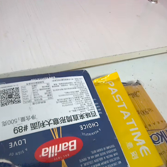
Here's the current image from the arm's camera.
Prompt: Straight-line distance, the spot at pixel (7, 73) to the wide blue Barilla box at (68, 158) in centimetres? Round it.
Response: 13 centimeters

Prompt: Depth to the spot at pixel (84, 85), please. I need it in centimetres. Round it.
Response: 22 centimeters

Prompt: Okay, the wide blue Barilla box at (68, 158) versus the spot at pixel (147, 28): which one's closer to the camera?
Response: The wide blue Barilla box at (68, 158)

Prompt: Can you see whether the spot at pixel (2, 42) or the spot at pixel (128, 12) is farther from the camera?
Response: The spot at pixel (128, 12)

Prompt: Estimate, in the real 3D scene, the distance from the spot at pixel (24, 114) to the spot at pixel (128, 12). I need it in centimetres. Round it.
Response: 36 centimeters

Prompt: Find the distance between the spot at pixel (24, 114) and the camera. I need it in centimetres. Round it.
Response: 17 centimeters

